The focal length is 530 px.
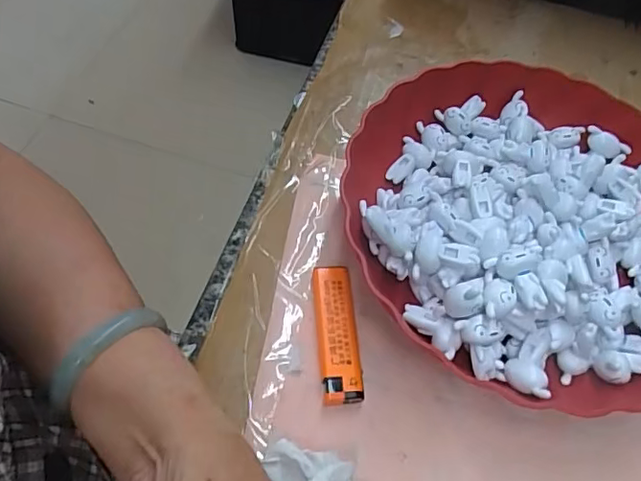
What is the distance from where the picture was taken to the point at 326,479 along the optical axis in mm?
271

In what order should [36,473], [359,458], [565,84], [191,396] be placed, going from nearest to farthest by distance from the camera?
1. [191,396]
2. [359,458]
3. [36,473]
4. [565,84]

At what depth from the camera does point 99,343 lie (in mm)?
276

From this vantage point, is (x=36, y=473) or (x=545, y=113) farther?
(x=545, y=113)

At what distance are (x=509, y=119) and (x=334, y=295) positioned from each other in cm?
19.9

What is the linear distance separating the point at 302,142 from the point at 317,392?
7.29 inches

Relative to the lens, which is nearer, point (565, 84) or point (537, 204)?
point (537, 204)

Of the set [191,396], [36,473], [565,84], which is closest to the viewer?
[191,396]

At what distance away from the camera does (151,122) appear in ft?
4.362

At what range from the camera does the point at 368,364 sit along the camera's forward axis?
1.042 ft

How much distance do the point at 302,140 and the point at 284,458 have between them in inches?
8.77

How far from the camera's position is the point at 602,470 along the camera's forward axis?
11.92 inches

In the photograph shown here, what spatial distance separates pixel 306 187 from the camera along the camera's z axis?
0.378m

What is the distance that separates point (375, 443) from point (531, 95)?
0.912ft

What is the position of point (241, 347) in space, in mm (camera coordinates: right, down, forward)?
(-45, 61, 318)

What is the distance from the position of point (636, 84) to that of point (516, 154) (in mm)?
198

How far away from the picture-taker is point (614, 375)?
30.0cm

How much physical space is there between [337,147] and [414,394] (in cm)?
18.3

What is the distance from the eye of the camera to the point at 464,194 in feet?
1.157

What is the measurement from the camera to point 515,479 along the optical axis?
29.6 centimetres

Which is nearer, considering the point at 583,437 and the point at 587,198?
the point at 583,437

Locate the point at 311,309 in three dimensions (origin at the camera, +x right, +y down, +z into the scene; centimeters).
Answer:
(-0.5, 4.1, 33.1)

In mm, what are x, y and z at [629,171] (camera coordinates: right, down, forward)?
(219, -50, 370)
